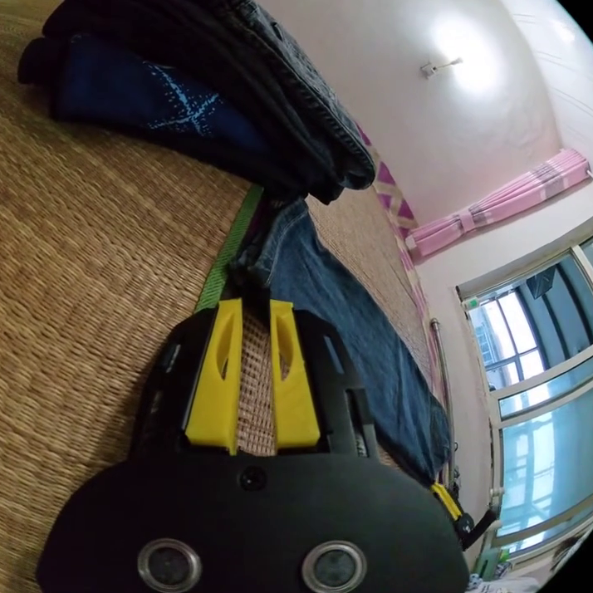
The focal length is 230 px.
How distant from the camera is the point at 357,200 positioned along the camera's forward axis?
2.736ft

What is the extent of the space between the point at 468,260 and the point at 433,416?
59.50 inches

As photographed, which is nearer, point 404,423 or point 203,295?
point 203,295

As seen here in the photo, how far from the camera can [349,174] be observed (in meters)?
0.270

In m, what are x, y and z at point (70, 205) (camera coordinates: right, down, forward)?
(-0.130, -0.055, 0.088)

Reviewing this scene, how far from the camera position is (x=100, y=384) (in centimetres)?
8.2

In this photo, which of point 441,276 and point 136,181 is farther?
point 441,276

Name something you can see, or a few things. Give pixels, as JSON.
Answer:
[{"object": "coarse woven straw mat", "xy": [24, 242]}]

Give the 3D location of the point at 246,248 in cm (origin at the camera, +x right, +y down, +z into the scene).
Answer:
(-4.3, -4.2, 19.8)

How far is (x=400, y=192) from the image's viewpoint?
1854 mm

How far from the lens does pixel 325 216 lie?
436 millimetres

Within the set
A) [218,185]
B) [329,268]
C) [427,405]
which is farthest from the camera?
[427,405]

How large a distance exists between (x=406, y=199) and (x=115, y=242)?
2261mm

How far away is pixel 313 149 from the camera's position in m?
0.223

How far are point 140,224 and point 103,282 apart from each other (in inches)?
1.94

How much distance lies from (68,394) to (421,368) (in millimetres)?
863

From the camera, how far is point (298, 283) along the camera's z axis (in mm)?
252

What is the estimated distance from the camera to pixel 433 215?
1.947m
